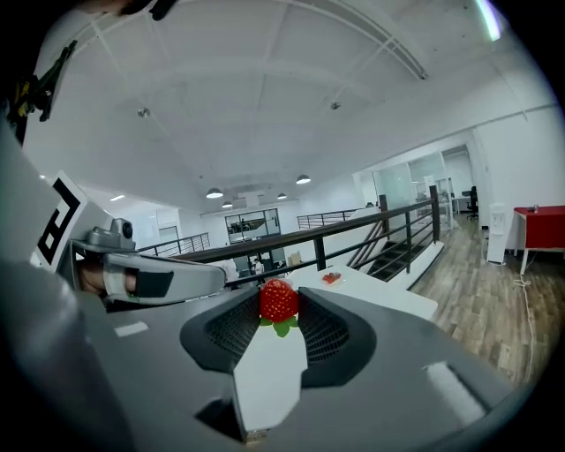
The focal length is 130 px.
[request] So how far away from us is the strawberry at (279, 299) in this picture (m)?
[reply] 0.10m
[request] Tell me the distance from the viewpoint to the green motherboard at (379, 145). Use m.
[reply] I can't find the green motherboard in this picture.
